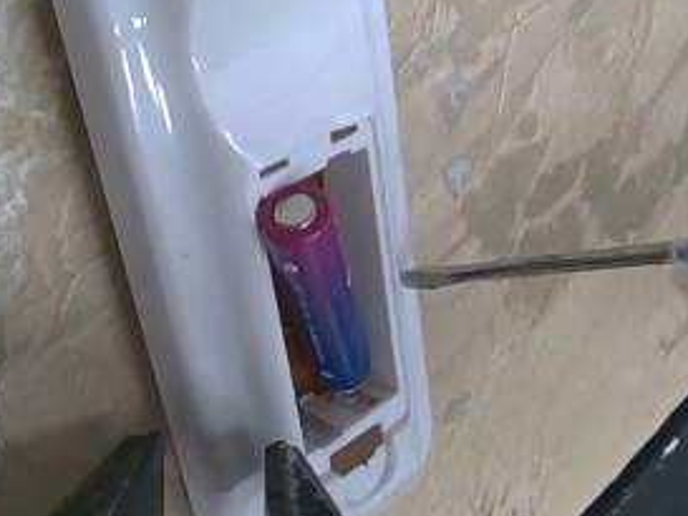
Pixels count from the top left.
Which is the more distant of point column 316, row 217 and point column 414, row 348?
Point column 414, row 348 sits farther back.
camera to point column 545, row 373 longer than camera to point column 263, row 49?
Yes.
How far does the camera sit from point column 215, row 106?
126 millimeters.
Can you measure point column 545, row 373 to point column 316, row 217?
About 119 millimeters, straight-line.
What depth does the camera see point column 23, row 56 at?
127 millimeters from the camera.
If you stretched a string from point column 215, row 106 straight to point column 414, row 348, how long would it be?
Approximately 62 millimeters.
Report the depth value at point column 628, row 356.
That's 266 millimeters.
